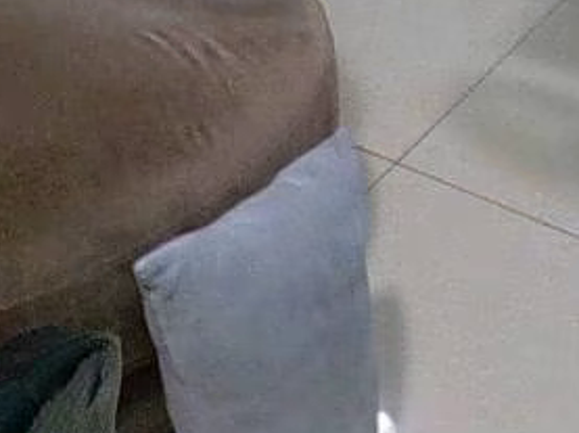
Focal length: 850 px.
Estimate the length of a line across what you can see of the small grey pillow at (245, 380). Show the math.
Actual span ≈ 18.1 cm
Opposite edges: (167, 400), (370, 350)
Apparent span = √((370 - 167)² + (400 - 350)²) = 209 px
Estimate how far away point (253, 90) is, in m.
0.78
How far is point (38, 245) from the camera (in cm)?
66.4
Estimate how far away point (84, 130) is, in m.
0.71
